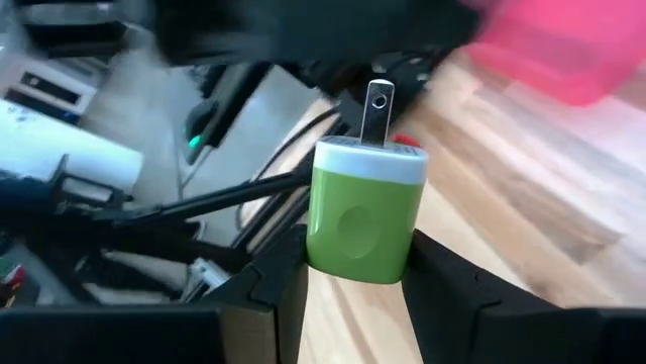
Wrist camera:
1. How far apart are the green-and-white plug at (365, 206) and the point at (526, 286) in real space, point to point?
Roughly 29.1 centimetres in a straight line.
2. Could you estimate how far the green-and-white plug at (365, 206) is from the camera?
Looks like 8.4 centimetres.
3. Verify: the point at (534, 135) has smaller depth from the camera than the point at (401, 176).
No
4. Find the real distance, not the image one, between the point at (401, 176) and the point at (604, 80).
It comes to 32.7 centimetres.
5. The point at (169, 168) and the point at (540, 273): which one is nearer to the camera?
Going with the point at (540, 273).
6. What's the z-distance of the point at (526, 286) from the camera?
It's about 29.8 centimetres away.
